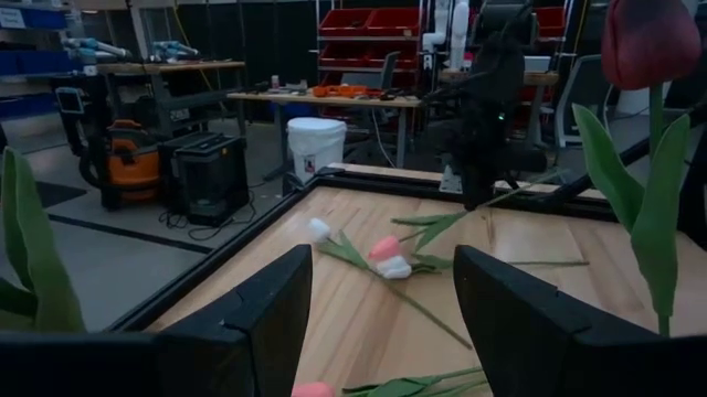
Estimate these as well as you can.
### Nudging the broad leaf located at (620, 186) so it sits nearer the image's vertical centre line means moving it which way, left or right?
Left

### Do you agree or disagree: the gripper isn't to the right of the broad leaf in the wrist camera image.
Agree

